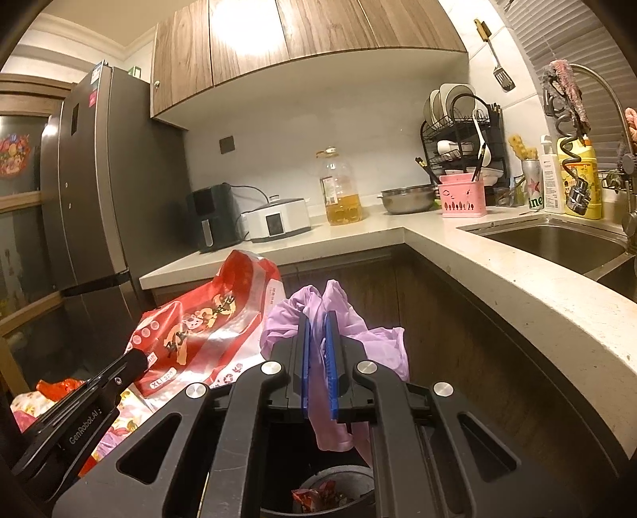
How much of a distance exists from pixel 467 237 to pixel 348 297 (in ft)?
1.413

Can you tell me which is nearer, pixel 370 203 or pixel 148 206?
pixel 148 206

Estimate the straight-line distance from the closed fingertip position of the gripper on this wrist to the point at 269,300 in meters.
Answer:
0.052

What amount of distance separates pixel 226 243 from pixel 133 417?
3.386ft

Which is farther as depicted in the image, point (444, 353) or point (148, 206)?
point (148, 206)

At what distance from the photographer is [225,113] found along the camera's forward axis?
1.136 metres

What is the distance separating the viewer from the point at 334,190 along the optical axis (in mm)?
999

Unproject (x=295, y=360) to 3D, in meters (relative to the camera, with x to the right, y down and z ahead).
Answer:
(-0.008, 0.037, 0.085)

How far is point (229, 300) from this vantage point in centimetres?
18.7

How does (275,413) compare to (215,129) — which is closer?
(275,413)

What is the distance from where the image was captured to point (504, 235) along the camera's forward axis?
0.514 meters

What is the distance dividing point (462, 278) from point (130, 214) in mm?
1091

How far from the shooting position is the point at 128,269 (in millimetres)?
738

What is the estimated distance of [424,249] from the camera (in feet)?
1.651

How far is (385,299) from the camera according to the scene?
75.1 centimetres

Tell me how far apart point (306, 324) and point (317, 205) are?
3.854 ft

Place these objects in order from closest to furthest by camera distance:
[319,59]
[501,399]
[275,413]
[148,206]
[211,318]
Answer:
1. [275,413]
2. [211,318]
3. [501,399]
4. [319,59]
5. [148,206]

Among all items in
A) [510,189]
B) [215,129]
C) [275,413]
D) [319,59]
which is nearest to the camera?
[275,413]

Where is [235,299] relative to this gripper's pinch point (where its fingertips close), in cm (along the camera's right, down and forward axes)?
(-6.5, -0.6, 5.6)

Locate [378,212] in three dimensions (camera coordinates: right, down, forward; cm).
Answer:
(31.9, -24.8, 123.7)

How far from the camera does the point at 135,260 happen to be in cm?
78.5

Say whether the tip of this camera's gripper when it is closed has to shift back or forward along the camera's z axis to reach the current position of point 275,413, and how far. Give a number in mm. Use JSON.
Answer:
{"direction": "back", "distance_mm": 63}

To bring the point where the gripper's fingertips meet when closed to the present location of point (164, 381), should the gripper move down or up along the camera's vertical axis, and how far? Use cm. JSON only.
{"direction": "down", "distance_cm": 4.9}

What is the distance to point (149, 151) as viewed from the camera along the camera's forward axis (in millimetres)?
880

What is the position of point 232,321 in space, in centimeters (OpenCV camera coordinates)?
(-6.2, 4.5, 17.1)

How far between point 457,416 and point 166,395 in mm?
167

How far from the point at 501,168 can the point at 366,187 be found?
68.3 centimetres
